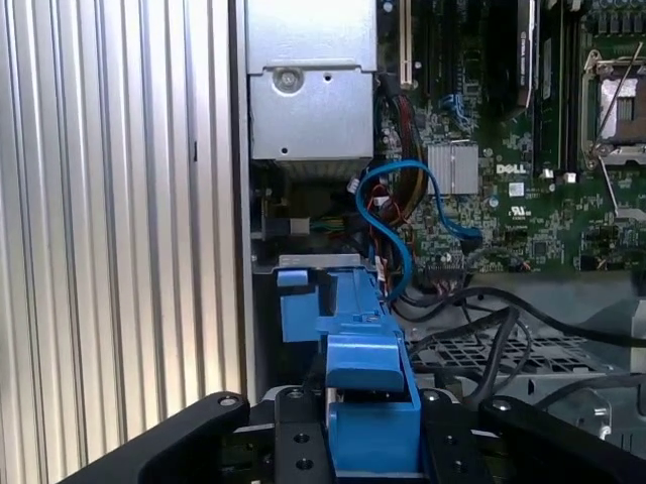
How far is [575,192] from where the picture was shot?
1.164 feet

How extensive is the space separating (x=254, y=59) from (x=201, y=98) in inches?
7.25

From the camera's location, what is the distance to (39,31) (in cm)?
35.2

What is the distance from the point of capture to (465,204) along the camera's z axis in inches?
13.90

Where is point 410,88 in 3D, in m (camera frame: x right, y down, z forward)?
(0.076, -0.137, 0.342)

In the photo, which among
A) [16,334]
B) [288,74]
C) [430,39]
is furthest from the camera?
[16,334]

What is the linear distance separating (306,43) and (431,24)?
193mm

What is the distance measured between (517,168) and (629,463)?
0.316 metres

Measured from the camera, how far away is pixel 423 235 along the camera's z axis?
353 mm

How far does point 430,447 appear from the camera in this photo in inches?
3.34

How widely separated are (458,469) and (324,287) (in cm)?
15.3

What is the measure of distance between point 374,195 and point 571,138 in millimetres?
184

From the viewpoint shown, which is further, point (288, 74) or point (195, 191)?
point (195, 191)

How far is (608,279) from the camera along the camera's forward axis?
37.4 cm

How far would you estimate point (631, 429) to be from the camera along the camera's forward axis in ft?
0.940

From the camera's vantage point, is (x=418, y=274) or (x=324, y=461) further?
(x=418, y=274)

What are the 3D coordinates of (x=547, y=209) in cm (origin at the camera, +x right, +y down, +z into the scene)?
(20.2, -3.4, 35.5)

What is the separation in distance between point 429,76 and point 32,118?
35.5cm

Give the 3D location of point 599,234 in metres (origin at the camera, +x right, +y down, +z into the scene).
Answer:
(0.249, -0.012, 0.355)

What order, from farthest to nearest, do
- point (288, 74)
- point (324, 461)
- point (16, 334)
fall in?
point (16, 334)
point (288, 74)
point (324, 461)

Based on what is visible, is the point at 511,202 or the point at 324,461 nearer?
the point at 324,461

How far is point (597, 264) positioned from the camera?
349mm

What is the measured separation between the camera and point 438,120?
34.6 centimetres
